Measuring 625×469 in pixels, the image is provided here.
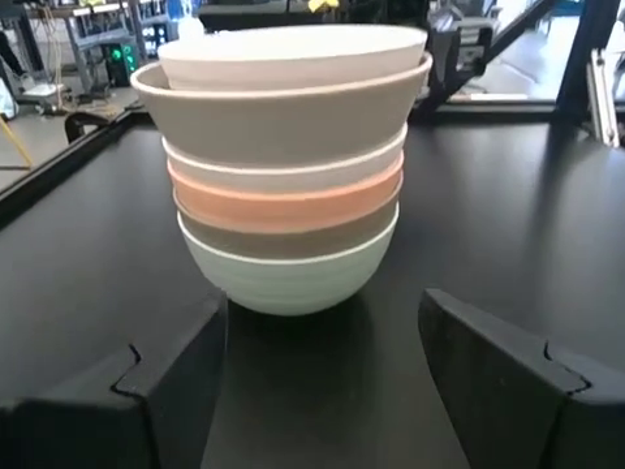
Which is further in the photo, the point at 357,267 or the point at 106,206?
the point at 106,206

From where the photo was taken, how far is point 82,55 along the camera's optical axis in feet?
14.82

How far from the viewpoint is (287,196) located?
0.21 m

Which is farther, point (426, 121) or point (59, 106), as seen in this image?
point (59, 106)

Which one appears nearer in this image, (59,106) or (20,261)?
(20,261)

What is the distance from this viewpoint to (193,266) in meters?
0.36

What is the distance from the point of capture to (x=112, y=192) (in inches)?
19.33

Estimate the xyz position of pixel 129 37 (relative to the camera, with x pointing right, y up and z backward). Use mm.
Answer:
(-2256, 2429, -5050)

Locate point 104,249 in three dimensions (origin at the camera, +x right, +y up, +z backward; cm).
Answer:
(-19.7, -1.4, -38.7)

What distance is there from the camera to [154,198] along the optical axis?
47.7 cm

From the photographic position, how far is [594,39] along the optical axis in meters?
0.64

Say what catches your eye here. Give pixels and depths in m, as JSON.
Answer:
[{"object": "olive-grey bowl", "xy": [284, 237], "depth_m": 0.225}, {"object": "ribbed mint-green bowl", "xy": [284, 282], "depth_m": 0.241}, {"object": "beige-grey bowl", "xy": [284, 117], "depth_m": 0.187}, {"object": "salmon-orange bowl", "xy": [284, 202], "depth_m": 0.214}]

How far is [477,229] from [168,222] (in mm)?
306

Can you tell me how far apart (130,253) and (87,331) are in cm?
10.2

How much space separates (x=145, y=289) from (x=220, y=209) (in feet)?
0.52

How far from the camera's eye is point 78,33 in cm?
450.2

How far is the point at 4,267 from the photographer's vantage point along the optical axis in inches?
14.26

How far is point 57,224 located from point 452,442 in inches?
16.39
